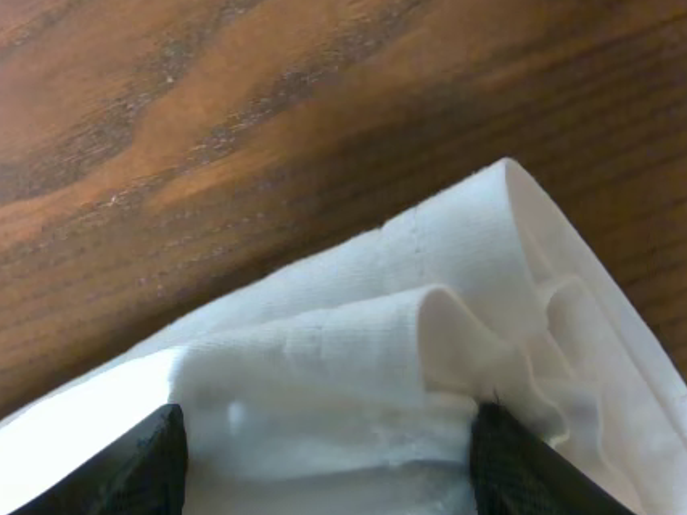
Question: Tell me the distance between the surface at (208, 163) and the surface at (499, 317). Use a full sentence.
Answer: Taking depth into account, the surface at (208, 163) and the surface at (499, 317) are 7.0 cm apart.

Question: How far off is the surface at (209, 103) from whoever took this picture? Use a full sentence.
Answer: Along the camera's viewing axis, the surface at (209, 103) is 11.7 cm out.

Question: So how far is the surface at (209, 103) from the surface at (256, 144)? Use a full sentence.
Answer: The surface at (209, 103) and the surface at (256, 144) sit about 1.5 cm from each other.

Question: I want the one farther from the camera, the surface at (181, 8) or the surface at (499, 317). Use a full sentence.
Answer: Of the surface at (181, 8) and the surface at (499, 317), the one sitting further away is the surface at (181, 8).

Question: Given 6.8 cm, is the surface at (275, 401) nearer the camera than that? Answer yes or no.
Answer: no

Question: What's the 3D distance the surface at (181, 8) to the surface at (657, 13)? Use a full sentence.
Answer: The real-world distance between the surface at (181, 8) and the surface at (657, 13) is approximately 9.8 cm.

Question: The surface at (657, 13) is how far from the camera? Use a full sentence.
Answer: The picture puts the surface at (657, 13) at a depth of 9.5 cm.

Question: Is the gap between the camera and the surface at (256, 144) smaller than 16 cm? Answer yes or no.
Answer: yes

